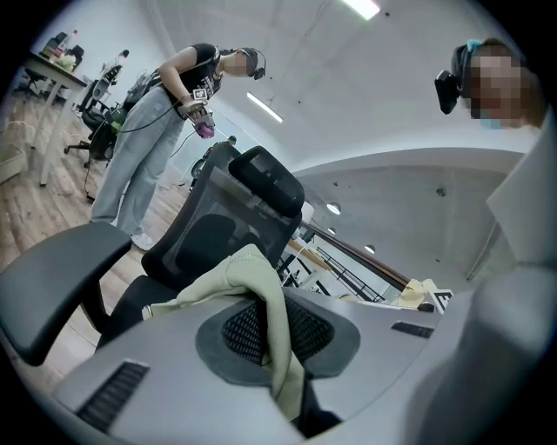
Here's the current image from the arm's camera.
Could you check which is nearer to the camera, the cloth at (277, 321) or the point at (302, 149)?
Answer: the cloth at (277, 321)
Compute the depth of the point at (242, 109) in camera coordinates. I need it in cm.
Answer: about 356.6 cm
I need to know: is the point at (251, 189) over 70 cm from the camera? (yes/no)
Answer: no
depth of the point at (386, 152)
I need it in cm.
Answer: about 111.0 cm
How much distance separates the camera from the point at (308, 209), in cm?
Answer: about 135.3 cm
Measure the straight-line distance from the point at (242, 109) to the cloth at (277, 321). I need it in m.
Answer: about 5.346 m
